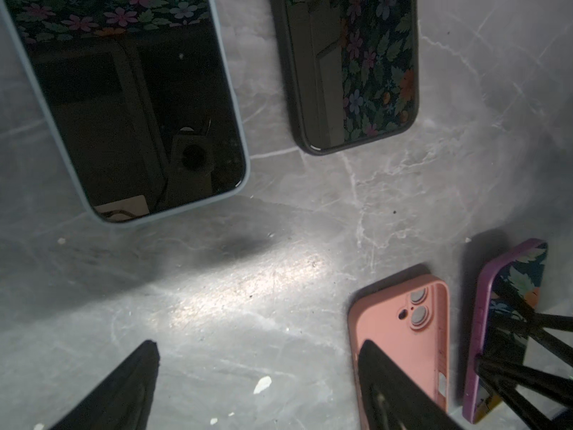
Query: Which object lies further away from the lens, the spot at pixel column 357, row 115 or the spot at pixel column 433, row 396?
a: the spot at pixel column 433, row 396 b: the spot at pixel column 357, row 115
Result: a
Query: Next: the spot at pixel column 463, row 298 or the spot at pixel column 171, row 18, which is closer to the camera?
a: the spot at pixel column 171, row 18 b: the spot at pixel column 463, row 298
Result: a
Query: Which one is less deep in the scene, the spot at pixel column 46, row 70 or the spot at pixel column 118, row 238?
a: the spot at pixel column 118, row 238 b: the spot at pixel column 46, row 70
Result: b
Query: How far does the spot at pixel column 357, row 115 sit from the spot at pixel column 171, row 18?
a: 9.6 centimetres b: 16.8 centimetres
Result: a
